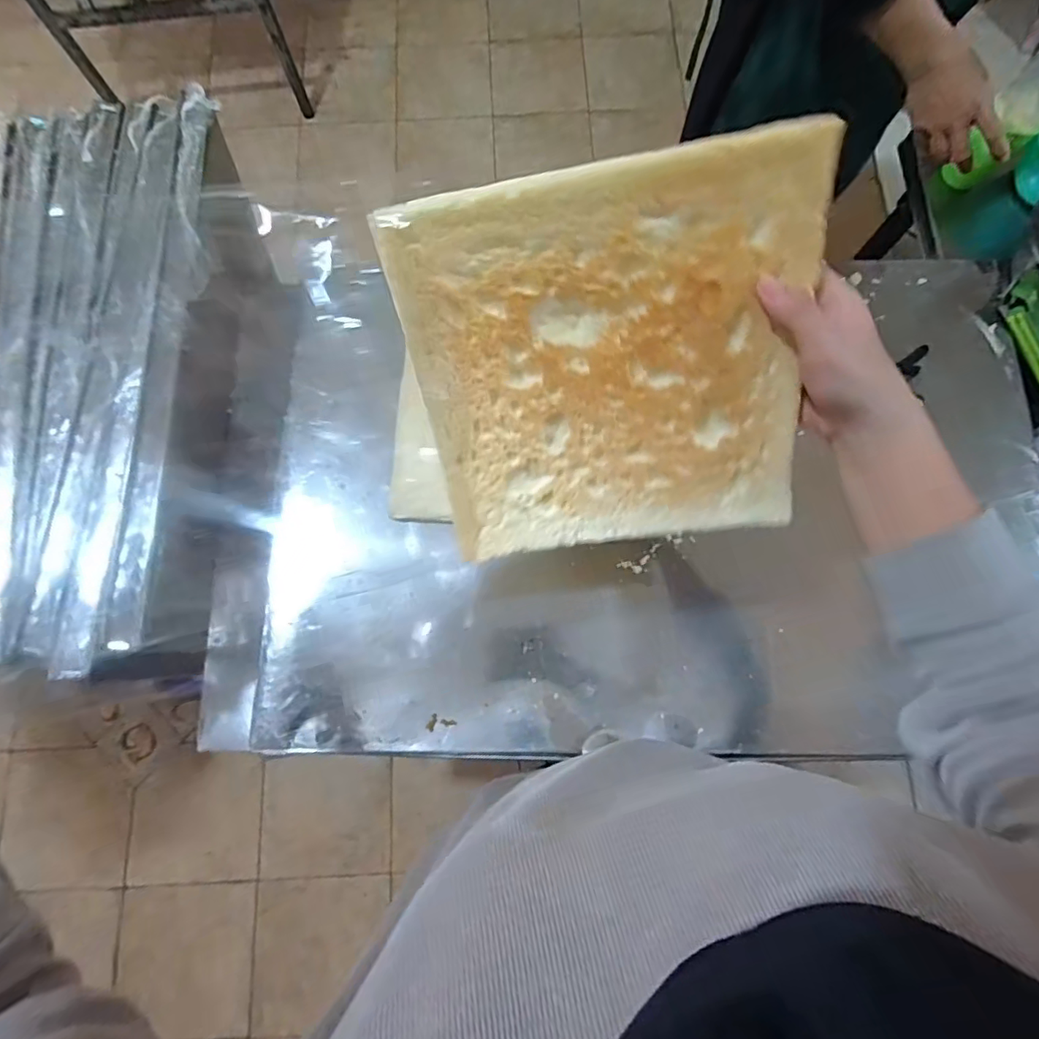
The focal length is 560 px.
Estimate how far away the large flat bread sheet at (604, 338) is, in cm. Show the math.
Endpoints: (369, 230), (842, 131)
Actual size: about 32.1 cm
Size in pixels = sqrt((842 - 369)^2 + (230 - 131)^2) = 483 px
Distance from the camera = focal length * actual size / size in pixels = 560 * 32.1 / 483 = 37.2 cm
